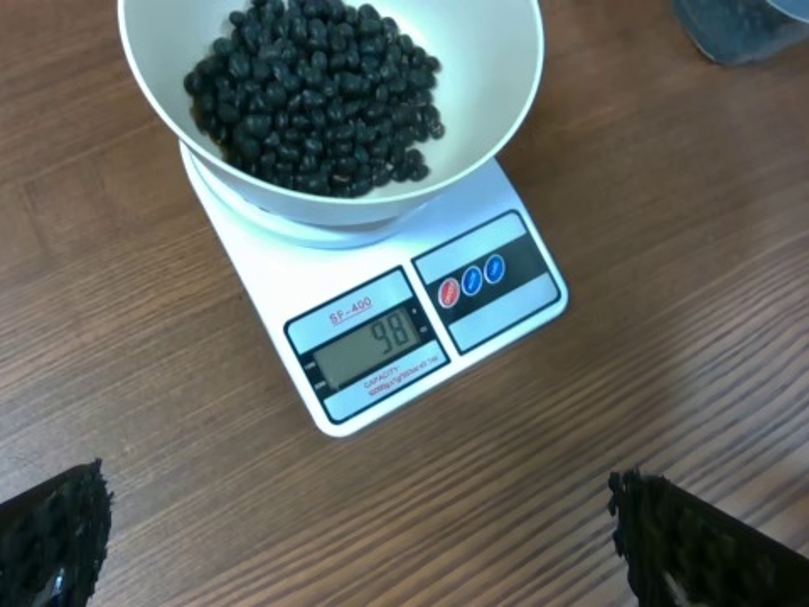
Next target the bowl at (481, 34): what gripper-frame move gets the fingertips there? Reply in plain English.
Answer: 2.0 inches to the right, 2.9 inches up and 8.8 inches forward to reach the bowl at (481, 34).
Given the gripper's current pointing direction, how far ahead of the fingertips is the scale at (395, 297)? Reply in plain English.
Answer: 7.1 inches forward.
How much reach is still needed along the approach axis to get level with the display at (386, 336)? Reply in plain English.
Answer: Around 6.6 inches to go.
How far apart sideways are the gripper tips and the display at (386, 336), and in what direction? Reply in plain English.
Answer: Around 0.2 inches to the right.
